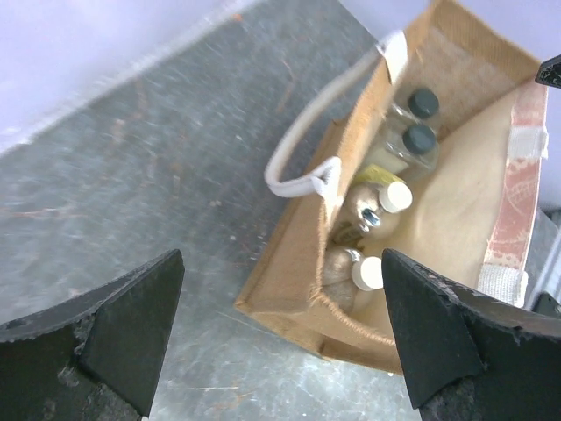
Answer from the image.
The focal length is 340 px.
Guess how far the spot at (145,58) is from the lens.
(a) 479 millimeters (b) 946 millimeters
(a) 479 millimeters
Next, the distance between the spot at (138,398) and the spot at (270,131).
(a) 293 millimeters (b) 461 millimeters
(b) 461 millimeters
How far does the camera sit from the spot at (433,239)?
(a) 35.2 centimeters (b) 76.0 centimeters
(a) 35.2 centimeters
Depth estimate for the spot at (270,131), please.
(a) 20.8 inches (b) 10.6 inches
(a) 20.8 inches
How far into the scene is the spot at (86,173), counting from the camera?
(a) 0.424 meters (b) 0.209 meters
(a) 0.424 meters
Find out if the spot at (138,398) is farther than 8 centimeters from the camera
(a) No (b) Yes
(b) Yes
